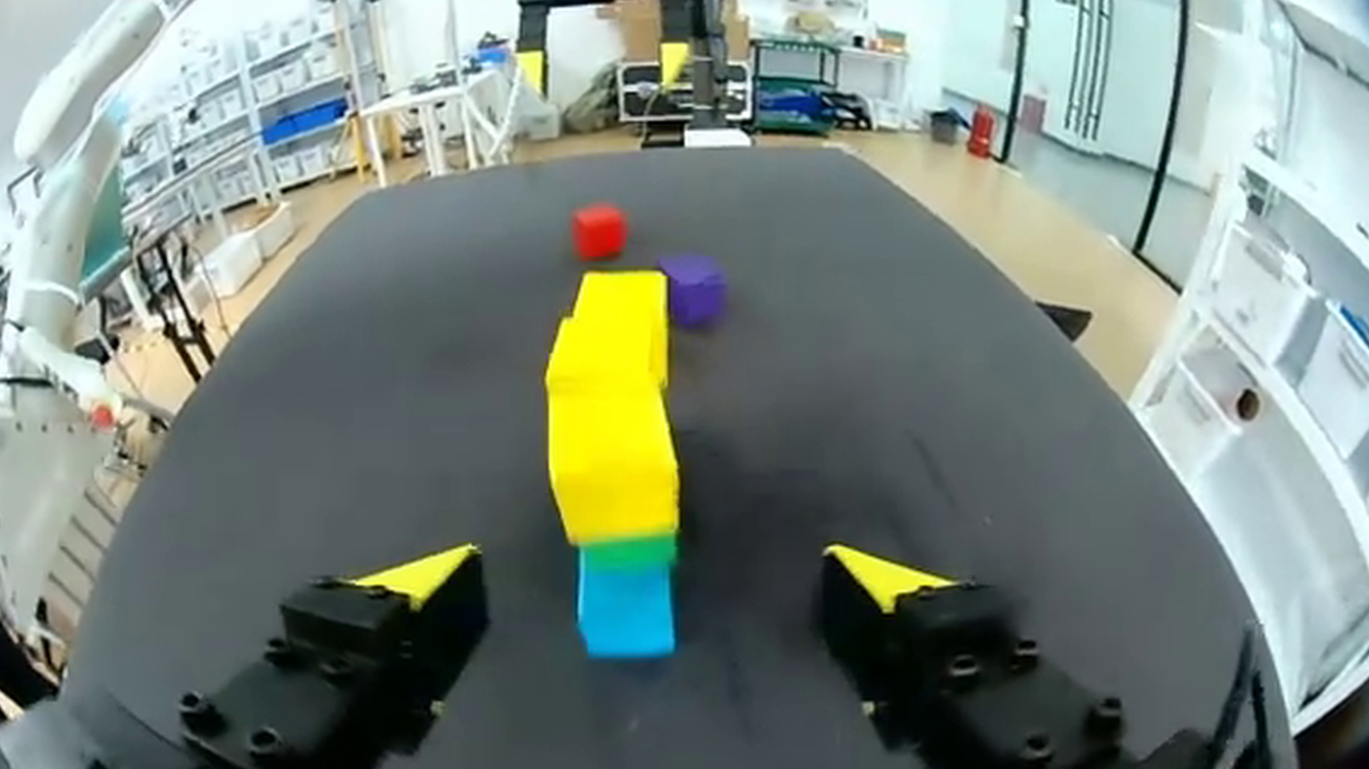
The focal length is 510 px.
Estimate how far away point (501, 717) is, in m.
0.141
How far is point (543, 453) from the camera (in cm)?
23.7
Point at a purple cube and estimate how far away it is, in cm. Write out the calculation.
Position in the image: (695, 281)
Edges: (688, 257), (704, 326)
Size in pixels = √((704 - 688)² + (326 - 257)²) = 71 px
Physical size ≈ 4.4 cm
Distance from the camera = focal length · physical size / size in pixels = 510 · 4.4 / 71 = 31.6 cm
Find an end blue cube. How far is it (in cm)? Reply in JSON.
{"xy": [625, 603], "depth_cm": 15.0}
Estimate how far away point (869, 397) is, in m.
0.262
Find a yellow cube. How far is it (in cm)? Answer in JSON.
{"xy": [610, 441], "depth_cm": 12.6}
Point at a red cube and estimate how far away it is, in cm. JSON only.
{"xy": [598, 223], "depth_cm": 37.5}
